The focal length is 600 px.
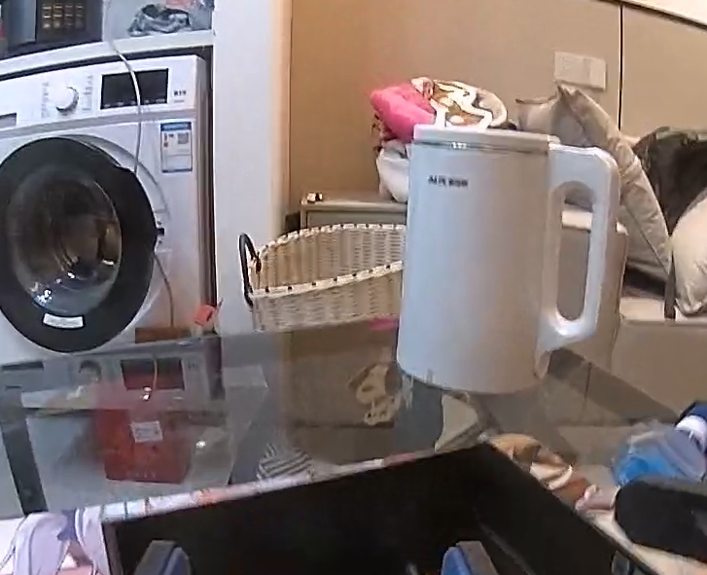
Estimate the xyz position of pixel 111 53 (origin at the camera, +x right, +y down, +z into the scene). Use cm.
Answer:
(-52.4, -54.6, 119.8)

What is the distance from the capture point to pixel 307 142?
177.7 centimetres

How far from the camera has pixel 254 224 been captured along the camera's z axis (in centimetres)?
130.9

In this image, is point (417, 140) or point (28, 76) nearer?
point (417, 140)

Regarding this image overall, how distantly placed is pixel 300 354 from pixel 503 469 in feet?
1.194

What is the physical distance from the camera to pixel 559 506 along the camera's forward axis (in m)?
0.222

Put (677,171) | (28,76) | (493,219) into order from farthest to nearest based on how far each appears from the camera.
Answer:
(677,171), (28,76), (493,219)

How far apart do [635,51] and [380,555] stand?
1.969 metres

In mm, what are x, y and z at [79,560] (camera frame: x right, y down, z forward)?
(-148, 142, 271)

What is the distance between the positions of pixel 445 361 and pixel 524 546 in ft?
0.927

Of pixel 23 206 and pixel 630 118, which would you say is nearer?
pixel 23 206

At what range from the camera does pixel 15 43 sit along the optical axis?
122.3 cm

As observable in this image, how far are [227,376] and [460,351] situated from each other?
22.1 cm

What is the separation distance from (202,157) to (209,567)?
114.8 centimetres

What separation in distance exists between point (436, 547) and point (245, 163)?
1.115 m

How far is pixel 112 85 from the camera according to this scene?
1173mm

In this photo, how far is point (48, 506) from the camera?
363mm

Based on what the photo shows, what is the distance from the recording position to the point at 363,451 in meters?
0.424

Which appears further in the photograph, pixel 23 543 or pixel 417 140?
pixel 417 140

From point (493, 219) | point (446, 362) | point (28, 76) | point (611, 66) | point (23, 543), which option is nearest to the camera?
point (23, 543)

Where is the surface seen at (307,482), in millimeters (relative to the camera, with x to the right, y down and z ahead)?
(-18, 78, 231)

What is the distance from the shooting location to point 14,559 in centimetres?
26.3

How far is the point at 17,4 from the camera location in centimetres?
118.9
